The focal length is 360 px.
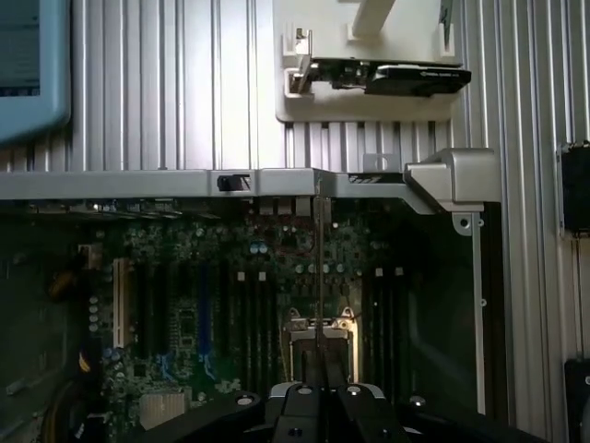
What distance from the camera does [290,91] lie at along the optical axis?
1.195 ft

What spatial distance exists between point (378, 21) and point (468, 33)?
12.4 centimetres

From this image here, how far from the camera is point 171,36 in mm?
397

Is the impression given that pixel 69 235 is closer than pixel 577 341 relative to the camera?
Yes

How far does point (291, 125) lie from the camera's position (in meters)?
0.40

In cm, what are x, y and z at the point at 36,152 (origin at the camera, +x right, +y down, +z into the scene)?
(-27.4, -7.8, 38.2)

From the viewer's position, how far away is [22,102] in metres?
0.35

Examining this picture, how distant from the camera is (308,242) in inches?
14.87

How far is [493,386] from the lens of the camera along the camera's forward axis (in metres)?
0.23

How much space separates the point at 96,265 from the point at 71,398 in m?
0.12

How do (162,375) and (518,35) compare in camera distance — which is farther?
(518,35)

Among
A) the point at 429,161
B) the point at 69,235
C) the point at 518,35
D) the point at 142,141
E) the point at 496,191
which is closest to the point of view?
the point at 496,191

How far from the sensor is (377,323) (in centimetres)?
37.4

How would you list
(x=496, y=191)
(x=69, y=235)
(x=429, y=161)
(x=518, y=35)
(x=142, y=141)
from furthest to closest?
(x=518, y=35)
(x=142, y=141)
(x=69, y=235)
(x=429, y=161)
(x=496, y=191)

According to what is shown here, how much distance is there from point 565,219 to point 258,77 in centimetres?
36.9

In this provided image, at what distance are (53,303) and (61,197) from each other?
0.15 meters

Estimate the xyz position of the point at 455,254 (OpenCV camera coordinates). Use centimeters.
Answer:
(11.6, 2.0, 25.9)

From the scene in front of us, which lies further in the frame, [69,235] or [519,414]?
[519,414]

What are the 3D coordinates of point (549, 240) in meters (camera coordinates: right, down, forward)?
(0.290, 0.017, 0.407)

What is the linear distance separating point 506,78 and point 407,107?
0.419ft

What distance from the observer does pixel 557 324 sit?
40.6cm

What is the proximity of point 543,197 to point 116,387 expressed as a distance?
0.50 metres

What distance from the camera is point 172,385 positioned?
1.195 ft
